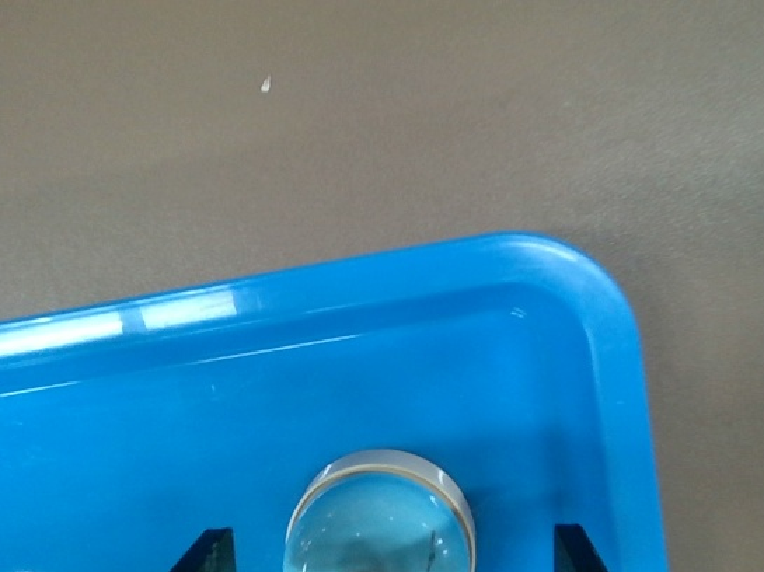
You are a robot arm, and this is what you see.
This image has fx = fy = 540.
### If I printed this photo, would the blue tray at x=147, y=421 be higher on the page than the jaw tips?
Yes.

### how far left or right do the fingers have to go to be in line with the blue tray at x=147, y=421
For the blue tray at x=147, y=421: 9.0 cm left.

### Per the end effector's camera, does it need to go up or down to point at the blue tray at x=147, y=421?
Up.

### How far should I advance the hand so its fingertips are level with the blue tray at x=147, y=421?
3.4 cm.

